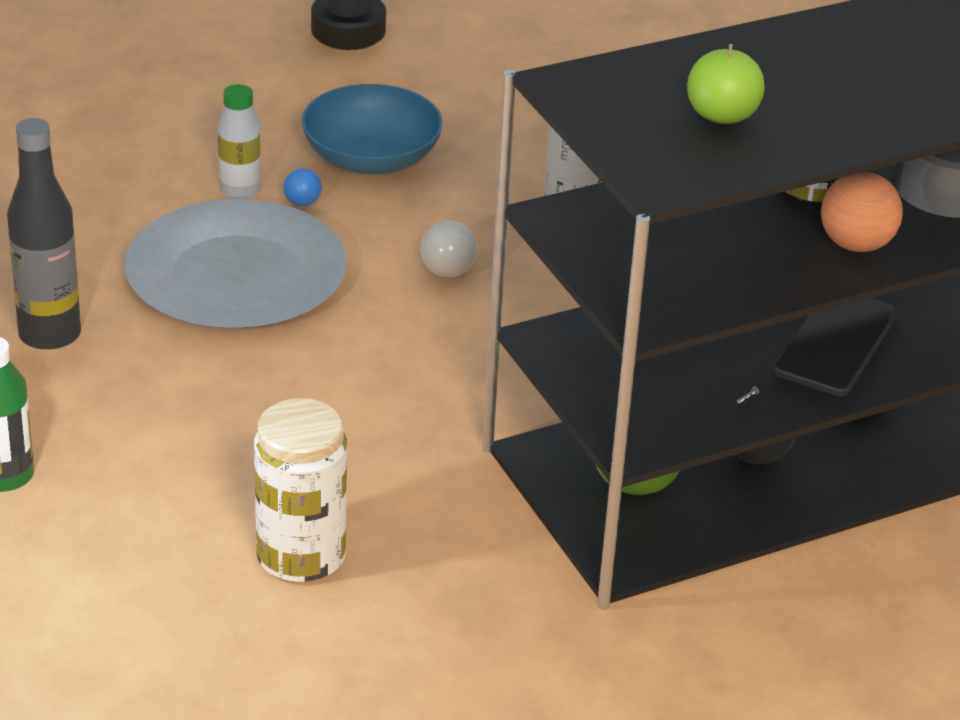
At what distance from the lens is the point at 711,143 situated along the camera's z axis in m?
1.875

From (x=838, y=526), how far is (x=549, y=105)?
0.483 meters

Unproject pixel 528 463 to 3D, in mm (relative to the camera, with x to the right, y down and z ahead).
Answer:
(44, 94, 2165)

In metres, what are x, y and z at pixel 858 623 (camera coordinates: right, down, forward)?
(0.321, 0.224, 2.029)

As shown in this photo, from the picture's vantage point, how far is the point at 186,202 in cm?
248.5

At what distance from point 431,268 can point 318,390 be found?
0.674ft

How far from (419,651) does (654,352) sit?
1.070 ft

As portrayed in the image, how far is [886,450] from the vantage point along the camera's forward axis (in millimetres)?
2201

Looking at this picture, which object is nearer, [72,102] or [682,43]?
[682,43]

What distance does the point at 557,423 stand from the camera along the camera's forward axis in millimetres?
2212

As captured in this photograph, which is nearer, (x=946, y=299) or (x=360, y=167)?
(x=946, y=299)

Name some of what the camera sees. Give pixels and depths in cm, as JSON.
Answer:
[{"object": "bottle", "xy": [239, 144], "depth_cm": 245.3}]

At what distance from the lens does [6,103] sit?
262.2cm

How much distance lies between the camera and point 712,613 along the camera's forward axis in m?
2.031

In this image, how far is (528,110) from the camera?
2.657 meters

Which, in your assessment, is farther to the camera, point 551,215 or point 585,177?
point 585,177

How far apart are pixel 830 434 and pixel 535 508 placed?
299 millimetres

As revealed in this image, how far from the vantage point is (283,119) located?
103.16 inches
